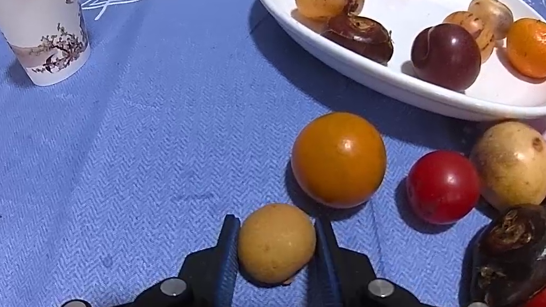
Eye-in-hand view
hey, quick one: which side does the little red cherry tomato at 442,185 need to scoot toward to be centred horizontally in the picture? Left.
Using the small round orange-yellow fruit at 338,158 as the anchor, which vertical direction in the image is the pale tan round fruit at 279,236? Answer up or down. Down.
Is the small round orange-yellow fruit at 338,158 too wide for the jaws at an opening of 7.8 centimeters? No.
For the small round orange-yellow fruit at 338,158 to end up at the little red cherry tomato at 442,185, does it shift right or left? Right.
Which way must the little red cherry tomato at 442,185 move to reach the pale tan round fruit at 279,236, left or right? Left.
